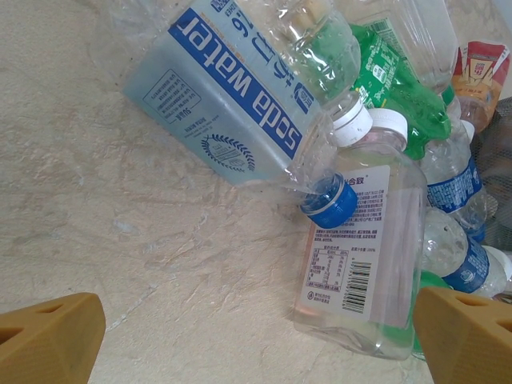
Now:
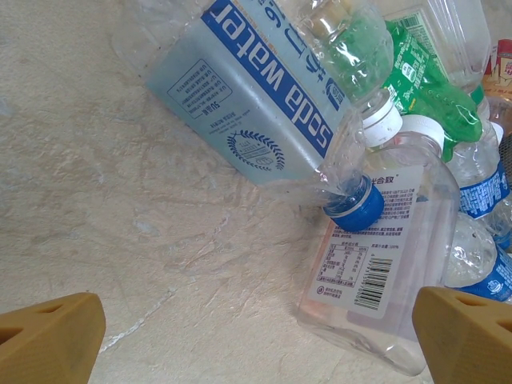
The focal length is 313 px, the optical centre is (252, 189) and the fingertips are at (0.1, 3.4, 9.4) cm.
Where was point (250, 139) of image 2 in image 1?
[222, 142]
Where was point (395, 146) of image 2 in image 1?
[366, 146]
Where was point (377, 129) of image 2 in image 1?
[347, 129]
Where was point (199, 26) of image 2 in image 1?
[167, 38]
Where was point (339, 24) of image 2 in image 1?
[304, 32]
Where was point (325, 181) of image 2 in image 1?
[294, 180]
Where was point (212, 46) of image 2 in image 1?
[180, 57]
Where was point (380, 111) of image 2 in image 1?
[349, 113]
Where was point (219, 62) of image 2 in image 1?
[187, 71]
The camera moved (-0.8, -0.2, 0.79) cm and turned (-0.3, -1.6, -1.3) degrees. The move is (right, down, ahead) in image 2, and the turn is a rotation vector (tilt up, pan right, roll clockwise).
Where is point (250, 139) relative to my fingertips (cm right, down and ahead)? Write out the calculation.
Same point in image 1: (222, 142)
Lens distortion: small
With the camera's turn undone = (222, 142) rotated by (0.3, 1.6, 1.3) degrees = (232, 140)
Parallax in x = 232 − 250 = -18 px
Pixels from centre = 232 − 252 = -20 px
Depth = (focal length × move right − pixels from centre × move ahead) / parallax = (313 × (-0.8) − (-20) × 0.79) / (-18) = (-250.4 − (-15.8)) / (-18) = -234.6 / (-18) = 13.0 cm
Right of the camera = (x − centre x) × depth / focal length = (250 − 252) × 13.0 / 313 = -0.1 cm
Down from the camera = (y − centre y) × depth / focal length = (139 − 189) × 13.0 / 313 = -2.1 cm
Offset = (right, down, depth) − fingertips = (-0.1, -2.1, 13.0) − (0.1, 3.4, 9.4) = (-0.2, -5.5, 3.6) cm
Is that point where the fingertips would close? no
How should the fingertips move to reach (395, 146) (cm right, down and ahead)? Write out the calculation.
Same point in image 1: (366, 146)
Lens distortion: small
With the camera's turn undone = (366, 146) rotated by (0.3, 1.6, 1.3) degrees = (377, 147)
Parallax in x = 377 − 395 = -18 px
Pixels from centre = 377 − 252 = 125 px
Depth = (focal length × move right − pixels from centre × move ahead) / parallax = (313 × (-0.8) − 125 × 0.79) / (-18) = (-250.4 − 98.75) / (-18) = -349.15 / (-18) = 19.4 cm
Right of the camera = (x − centre x) × depth / focal length = (395 − 252) × 19.4 / 313 = 8.9 cm
Down from the camera = (y − centre y) × depth / focal length = (146 − 189) × 19.4 / 313 = -2.7 cm
Offset = (right, down, depth) − fingertips = (8.9, -2.7, 19.4) − (0.1, 3.4, 9.4) = (8.8, -6.1, 10.0) cm
Is that point where the fingertips would close? no
